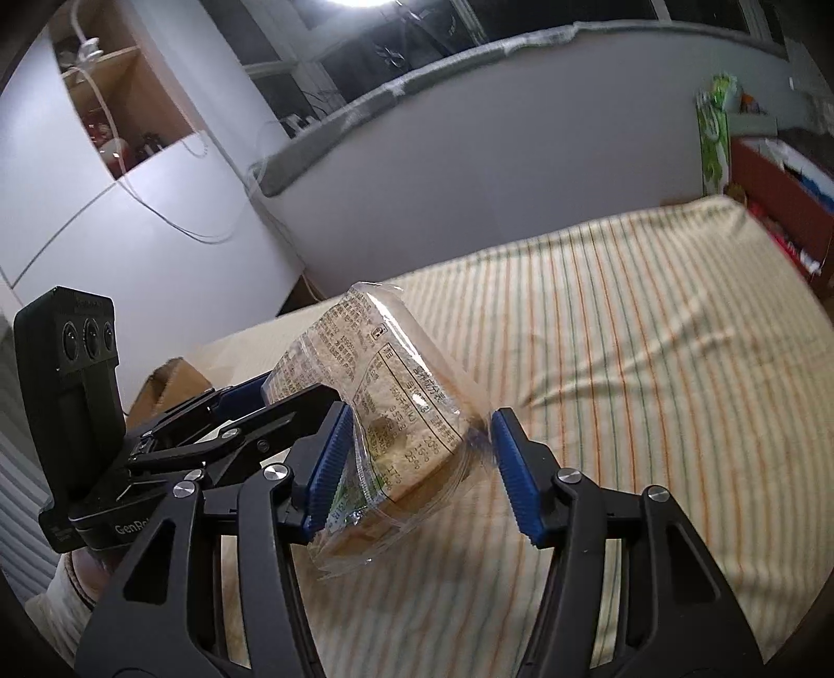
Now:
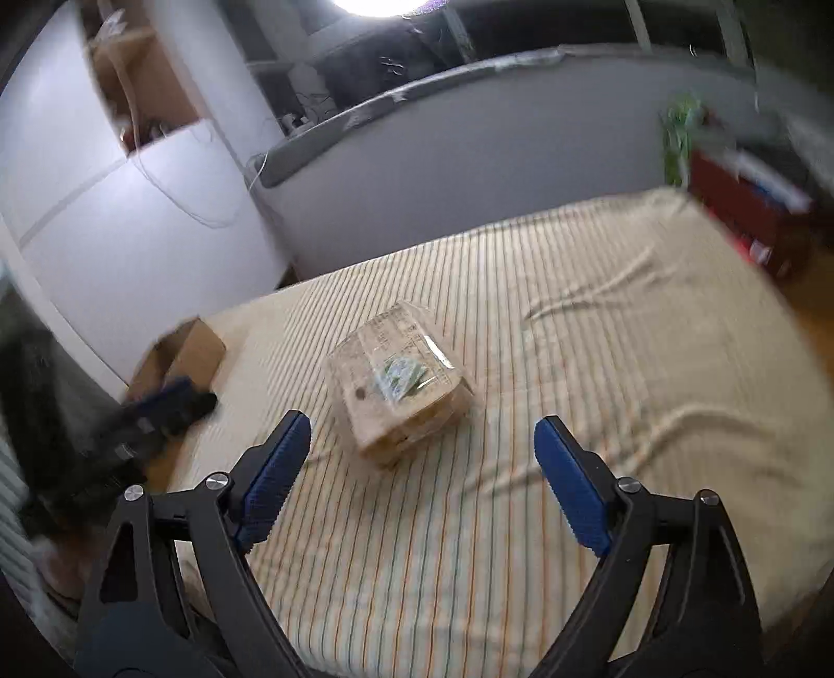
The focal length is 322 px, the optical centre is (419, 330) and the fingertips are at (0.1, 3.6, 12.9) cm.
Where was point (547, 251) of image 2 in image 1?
[564, 292]
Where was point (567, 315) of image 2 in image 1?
[581, 404]
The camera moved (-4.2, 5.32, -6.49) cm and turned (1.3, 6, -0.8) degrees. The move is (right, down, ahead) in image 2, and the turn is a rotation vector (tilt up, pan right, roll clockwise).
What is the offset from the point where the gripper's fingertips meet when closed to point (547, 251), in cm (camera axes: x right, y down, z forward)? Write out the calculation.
In image 1: (564, 292)
Lens distortion: too large to triangulate
Depth ≈ 27.5 cm
Right of the camera ≈ 11.9 cm
Down from the camera ≈ -7.3 cm
From the fingertips = (right, down, depth) - fingertips = (11.9, -7.3, 27.5) - (0.1, 3.6, 12.9) = (11.8, -10.9, 14.6) cm
Is that point where the fingertips would close? no
